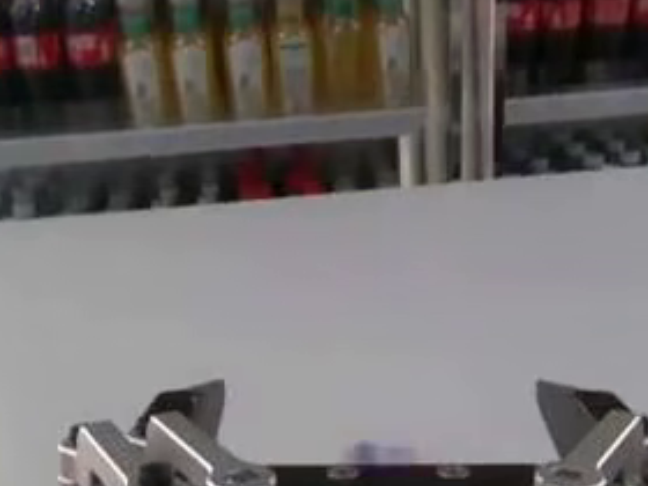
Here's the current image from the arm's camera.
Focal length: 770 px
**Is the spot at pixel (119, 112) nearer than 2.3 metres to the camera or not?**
Yes.

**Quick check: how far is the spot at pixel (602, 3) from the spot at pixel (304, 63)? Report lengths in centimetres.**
45.6 centimetres.

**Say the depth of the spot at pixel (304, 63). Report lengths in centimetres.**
109.7 centimetres.

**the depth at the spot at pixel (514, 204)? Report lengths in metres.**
0.568 metres.

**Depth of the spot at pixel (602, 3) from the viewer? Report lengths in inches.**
43.9 inches.

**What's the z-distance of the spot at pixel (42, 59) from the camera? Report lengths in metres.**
1.058 metres.

